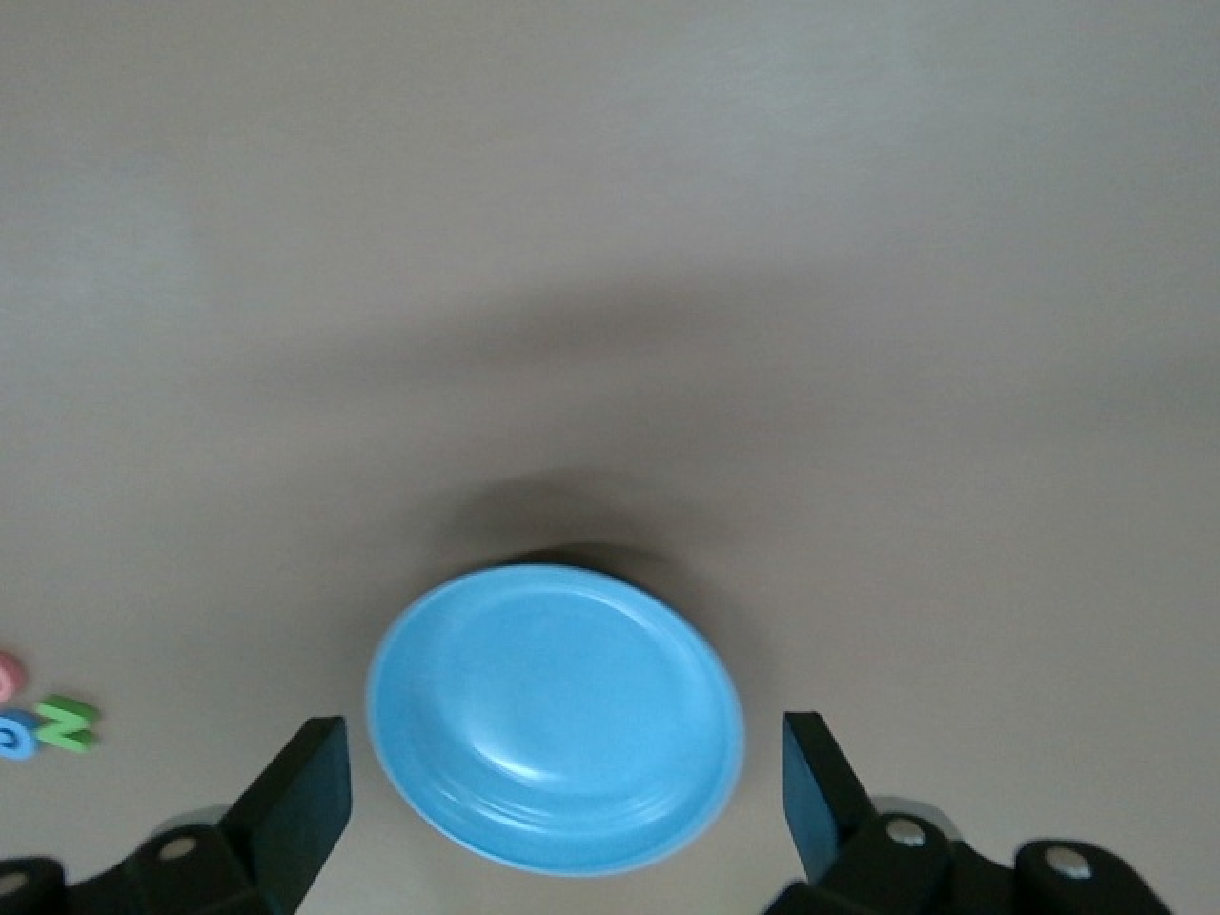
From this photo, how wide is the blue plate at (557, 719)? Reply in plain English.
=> The true width of the blue plate at (557, 719) is 19.5 centimetres.
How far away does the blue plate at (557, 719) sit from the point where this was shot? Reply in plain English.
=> The blue plate at (557, 719) appears at a camera distance of 40.4 centimetres.
